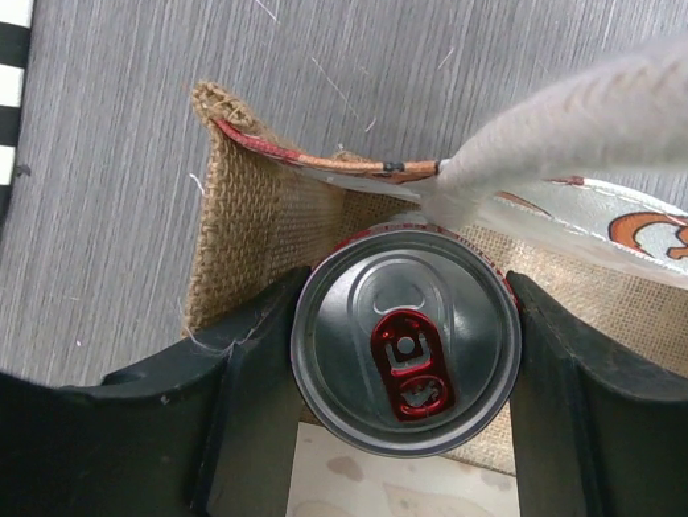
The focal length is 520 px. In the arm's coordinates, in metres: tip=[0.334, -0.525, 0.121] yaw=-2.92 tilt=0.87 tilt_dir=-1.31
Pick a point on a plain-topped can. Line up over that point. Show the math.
Plain-topped can: pixel (407, 327)
Spot straight below the gripper: (404, 282)
Offset right in the picture ≈ 0.003 m
Offset up in the picture ≈ -0.005 m
Picture right, in the arm's axes = (cos(yaw), sin(yaw)) = (cos(-2.92), sin(-2.92)) = (-0.976, -0.220)
Picture up, in the arm's axes = (-sin(yaw), cos(yaw)) = (0.220, -0.976)
Move = offset right * picture right + offset up * picture up = 0.003 * (-0.976, -0.220) + (-0.005) * (0.220, -0.976) = (-0.004, 0.004) m
Target = tip + move = (0.334, -0.525) + (-0.004, 0.004) = (0.330, -0.521) m
Length of the move = sqrt((-0.004)^2 + 0.004^2) = 0.006 m
Lined up before the move (within 0.02 m)? 0.006 < 0.02, so yes
